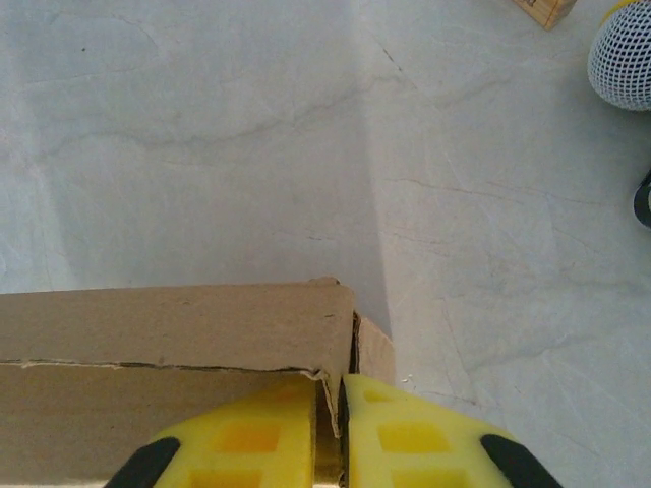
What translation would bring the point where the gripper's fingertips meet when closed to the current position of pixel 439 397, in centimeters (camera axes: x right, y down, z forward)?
(6.4, 4.8, 12.6)

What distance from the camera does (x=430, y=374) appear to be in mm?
220

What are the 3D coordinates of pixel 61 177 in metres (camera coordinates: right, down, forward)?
(-0.193, -0.051, 0.294)

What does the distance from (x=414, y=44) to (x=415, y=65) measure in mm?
13

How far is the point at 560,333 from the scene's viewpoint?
0.203 m

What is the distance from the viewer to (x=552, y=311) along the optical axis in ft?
0.672

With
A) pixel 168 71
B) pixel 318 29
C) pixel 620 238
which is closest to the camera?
pixel 620 238

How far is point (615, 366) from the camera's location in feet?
0.644

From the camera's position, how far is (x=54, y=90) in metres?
0.299

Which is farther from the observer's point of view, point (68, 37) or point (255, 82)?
point (68, 37)

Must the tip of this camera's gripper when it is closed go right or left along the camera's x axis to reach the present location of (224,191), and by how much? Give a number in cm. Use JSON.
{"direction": "left", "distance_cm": 6.4}

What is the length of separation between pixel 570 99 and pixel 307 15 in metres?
0.158

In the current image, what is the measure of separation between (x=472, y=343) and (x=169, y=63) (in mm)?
263

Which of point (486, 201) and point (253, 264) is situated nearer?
point (486, 201)

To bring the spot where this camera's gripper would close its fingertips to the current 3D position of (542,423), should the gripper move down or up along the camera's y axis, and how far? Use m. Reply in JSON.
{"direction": "down", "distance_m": 0.057}

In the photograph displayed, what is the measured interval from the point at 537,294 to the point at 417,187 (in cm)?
8.4

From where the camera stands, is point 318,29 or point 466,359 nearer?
point 466,359

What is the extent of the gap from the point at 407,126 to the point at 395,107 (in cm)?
1.4

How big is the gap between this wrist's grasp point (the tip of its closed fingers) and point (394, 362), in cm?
14.0

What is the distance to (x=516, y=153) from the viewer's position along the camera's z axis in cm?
21.2

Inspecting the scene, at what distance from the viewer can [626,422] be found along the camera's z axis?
0.638ft

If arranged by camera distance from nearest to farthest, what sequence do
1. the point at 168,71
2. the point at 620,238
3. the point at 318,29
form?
the point at 620,238 < the point at 318,29 < the point at 168,71

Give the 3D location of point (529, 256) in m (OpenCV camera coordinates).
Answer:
(0.109, 0.006, 0.208)

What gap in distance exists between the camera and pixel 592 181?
0.661ft

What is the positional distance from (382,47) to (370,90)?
0.087ft

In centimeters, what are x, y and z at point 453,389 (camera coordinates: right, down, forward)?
(7.2, 7.9, 21.7)

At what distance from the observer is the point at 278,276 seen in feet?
0.807
